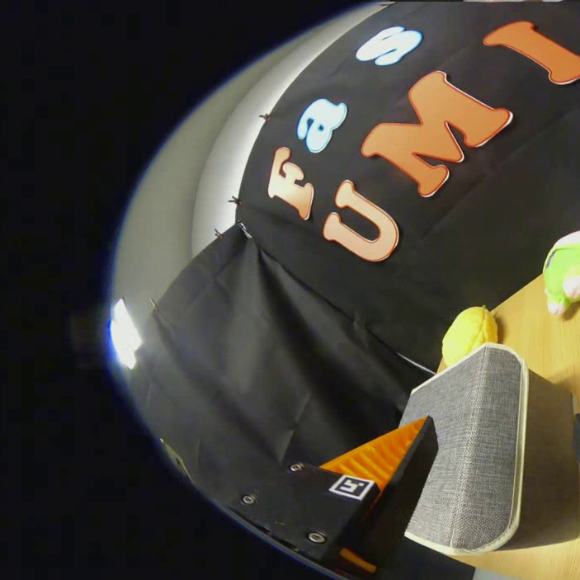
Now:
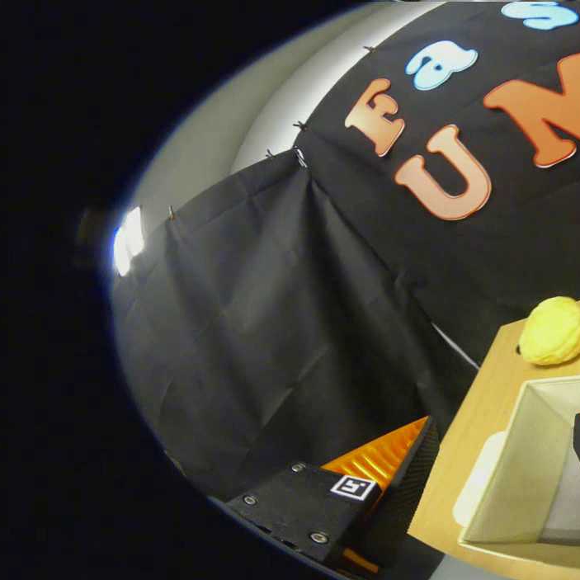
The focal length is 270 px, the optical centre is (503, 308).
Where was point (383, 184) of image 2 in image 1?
[317, 242]
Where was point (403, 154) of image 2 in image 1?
[322, 214]
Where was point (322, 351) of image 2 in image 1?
[309, 394]
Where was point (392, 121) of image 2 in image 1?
[303, 186]
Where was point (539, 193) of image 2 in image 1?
[438, 216]
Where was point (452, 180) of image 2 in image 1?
[366, 227]
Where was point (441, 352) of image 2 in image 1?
[411, 375]
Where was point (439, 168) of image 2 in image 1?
[352, 220]
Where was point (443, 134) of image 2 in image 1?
[343, 190]
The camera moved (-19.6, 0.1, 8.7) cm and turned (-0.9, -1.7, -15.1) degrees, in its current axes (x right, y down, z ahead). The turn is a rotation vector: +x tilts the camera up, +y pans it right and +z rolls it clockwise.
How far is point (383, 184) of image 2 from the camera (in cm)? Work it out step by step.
In image 1: (317, 242)
Lens distortion: too large to triangulate
Estimated depth: about 79.4 cm
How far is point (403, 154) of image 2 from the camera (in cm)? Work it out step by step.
In image 1: (322, 214)
Lens distortion: too large to triangulate
Estimated depth: about 70.1 cm
